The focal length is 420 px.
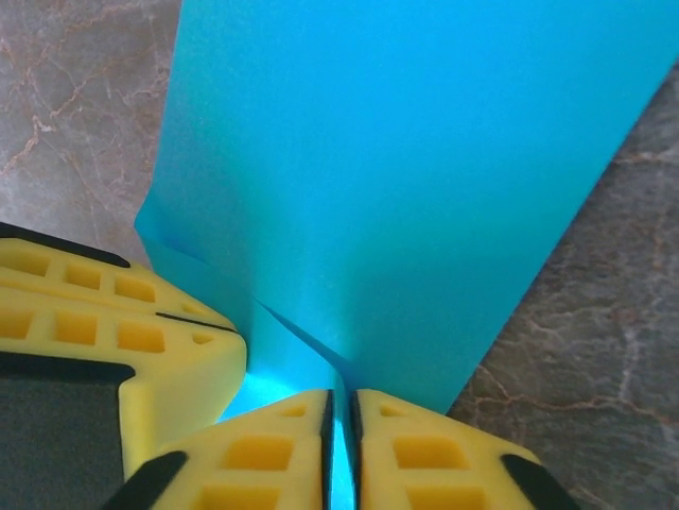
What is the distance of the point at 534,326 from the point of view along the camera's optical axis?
0.071 m

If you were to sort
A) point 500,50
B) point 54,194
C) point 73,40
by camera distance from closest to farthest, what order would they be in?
point 500,50
point 73,40
point 54,194

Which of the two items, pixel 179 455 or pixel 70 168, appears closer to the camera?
pixel 179 455

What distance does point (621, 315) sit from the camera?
2.50 inches

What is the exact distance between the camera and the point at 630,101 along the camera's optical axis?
56 mm

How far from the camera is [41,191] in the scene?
0.149 m

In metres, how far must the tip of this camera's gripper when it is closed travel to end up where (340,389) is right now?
0.004

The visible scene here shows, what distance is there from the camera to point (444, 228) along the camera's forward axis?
0.242 ft

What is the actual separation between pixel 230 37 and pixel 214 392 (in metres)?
0.079

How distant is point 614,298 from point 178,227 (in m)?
0.101

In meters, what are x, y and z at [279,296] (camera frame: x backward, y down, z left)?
(-0.099, 0.011, 0.015)

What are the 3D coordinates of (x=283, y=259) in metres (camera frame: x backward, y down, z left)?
(-0.095, 0.002, 0.014)

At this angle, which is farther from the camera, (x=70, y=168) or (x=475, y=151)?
(x=70, y=168)

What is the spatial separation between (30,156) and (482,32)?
15.9cm

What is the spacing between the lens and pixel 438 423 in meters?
0.073

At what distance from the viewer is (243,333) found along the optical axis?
4.26 inches

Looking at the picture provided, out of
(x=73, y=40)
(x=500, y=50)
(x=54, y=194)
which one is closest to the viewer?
(x=500, y=50)

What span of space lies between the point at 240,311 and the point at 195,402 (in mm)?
26

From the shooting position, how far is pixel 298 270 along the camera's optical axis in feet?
0.308

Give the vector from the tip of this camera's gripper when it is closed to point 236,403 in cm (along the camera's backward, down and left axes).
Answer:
(-2.3, 0.7, 3.1)

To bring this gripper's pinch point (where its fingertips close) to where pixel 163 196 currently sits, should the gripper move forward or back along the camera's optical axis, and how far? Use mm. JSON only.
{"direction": "forward", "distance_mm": 20}

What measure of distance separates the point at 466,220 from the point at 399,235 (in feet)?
0.043

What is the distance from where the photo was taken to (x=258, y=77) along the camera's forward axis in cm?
8.8

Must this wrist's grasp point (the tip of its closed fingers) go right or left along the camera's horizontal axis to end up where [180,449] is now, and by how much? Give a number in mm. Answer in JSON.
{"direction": "left", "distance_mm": 26}

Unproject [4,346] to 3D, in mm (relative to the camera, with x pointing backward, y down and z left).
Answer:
(-65, 15, 54)

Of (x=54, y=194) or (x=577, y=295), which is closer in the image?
(x=577, y=295)

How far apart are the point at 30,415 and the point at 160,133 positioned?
0.072 m
